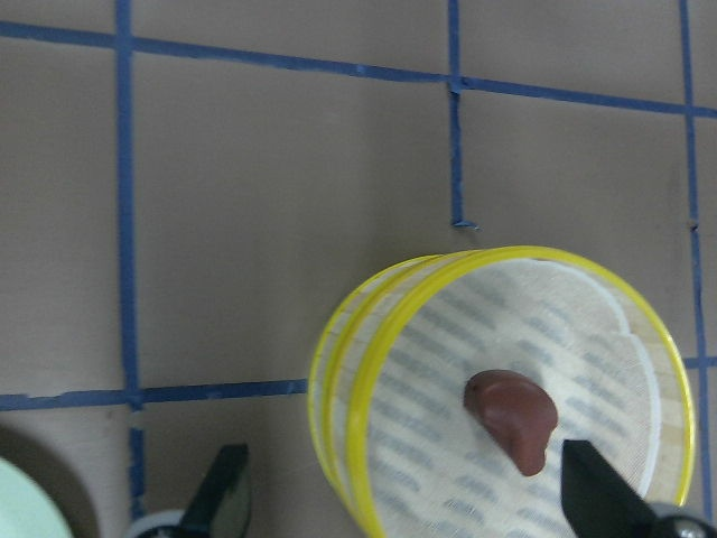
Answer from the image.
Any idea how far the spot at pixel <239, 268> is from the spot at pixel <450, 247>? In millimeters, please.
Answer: 170 millimeters
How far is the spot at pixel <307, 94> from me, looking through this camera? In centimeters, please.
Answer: 39.6 centimeters
